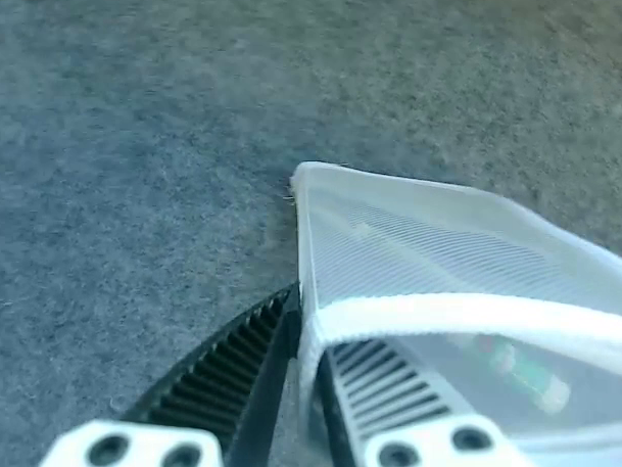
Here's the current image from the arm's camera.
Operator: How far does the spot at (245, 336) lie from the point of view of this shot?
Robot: Roughly 11.2 cm from the viewpoint.
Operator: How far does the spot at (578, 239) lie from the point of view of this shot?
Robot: Roughly 30.4 cm from the viewpoint.
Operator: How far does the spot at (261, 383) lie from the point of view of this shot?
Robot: Roughly 9.9 cm from the viewpoint.
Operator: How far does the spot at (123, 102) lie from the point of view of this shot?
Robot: Roughly 30.8 cm from the viewpoint.
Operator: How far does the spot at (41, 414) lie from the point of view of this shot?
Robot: Roughly 24.7 cm from the viewpoint.
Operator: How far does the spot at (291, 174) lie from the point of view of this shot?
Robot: Roughly 30.5 cm from the viewpoint.
